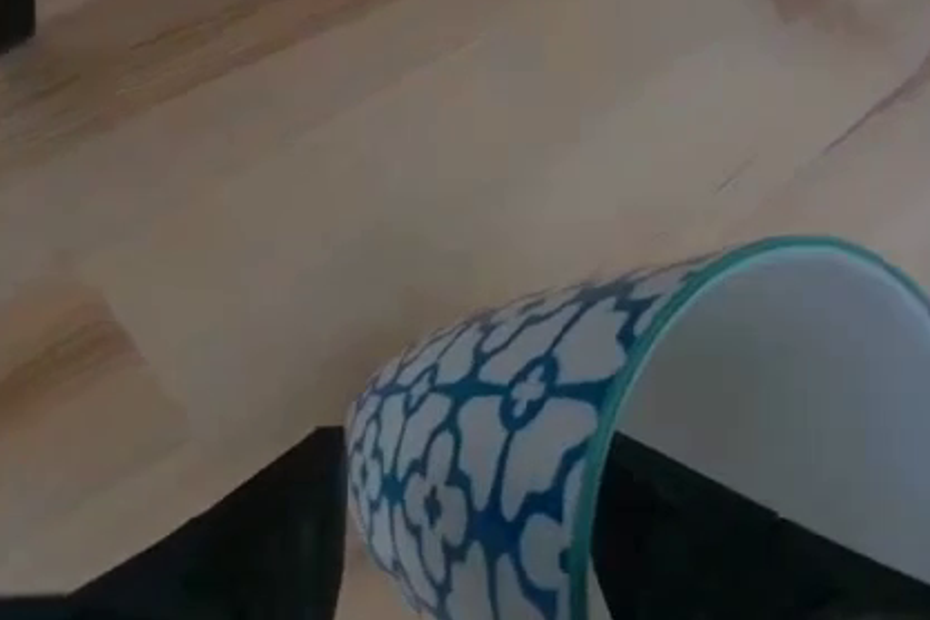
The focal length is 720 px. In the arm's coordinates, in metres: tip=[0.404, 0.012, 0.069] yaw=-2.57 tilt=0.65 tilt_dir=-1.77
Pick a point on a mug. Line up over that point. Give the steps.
Mug: at (493, 453)
Spot straight below the gripper: (305, 442)
Error right in the picture ≈ -0.005 m, after correcting for the viewing angle (in raw pixels, the point is right of the landing spot)
Error up in the picture ≈ 0.002 m
Picture right, in the arm's axes = (cos(yaw), sin(yaw)) = (cos(-2.57), sin(-2.57)) = (-0.841, -0.541)
Picture up, in the arm's axes = (-sin(yaw), cos(yaw)) = (0.541, -0.841)
Move = error right × picture right + error up × picture up = -0.005 × (-0.841, -0.541) + 0.002 × (0.541, -0.841) = (0.005, 0.001) m
Goal = tip + move = (0.404, 0.012) + (0.005, 0.001) = (0.409, 0.013) m
Distance to move = √(0.005² + 0.001²) = 0.005 m
Lined up already (within 0.02 m)? 0.005 < 0.02, so yes
